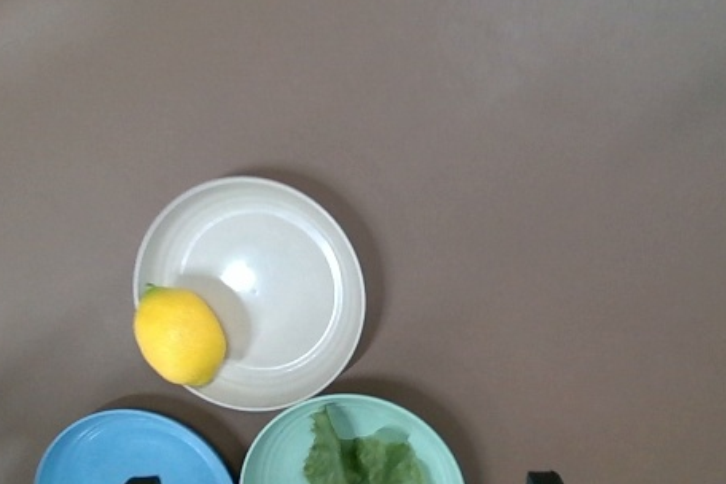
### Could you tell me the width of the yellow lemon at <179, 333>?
7.0 cm.

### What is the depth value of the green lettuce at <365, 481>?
53.4 cm.

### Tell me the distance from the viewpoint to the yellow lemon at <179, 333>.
48.6 cm.

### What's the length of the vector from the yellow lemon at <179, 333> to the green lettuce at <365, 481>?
20.4 cm.

